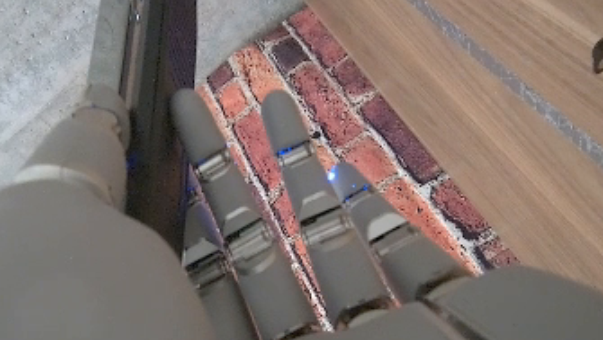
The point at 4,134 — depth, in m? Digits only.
0.806
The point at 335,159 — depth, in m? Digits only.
0.714
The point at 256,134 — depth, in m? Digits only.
0.797
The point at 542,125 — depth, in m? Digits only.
0.372
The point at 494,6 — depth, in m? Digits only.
0.357
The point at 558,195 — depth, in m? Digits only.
0.400
